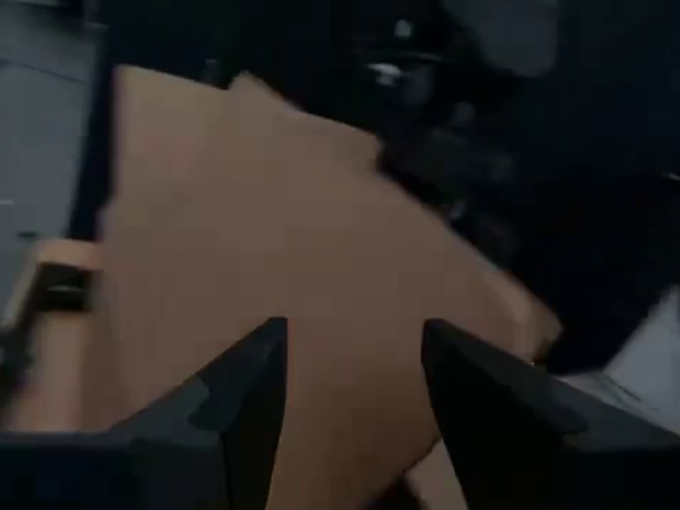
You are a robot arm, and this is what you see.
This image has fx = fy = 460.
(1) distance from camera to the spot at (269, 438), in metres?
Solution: Roughly 0.082 metres from the viewpoint.
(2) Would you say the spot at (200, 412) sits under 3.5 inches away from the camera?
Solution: yes
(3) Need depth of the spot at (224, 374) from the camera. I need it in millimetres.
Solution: I'd say 73 millimetres.
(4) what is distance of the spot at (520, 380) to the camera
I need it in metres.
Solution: 0.074 metres or so.
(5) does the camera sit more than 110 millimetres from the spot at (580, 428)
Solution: no
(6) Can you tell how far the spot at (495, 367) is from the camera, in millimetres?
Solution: Depth: 79 millimetres.
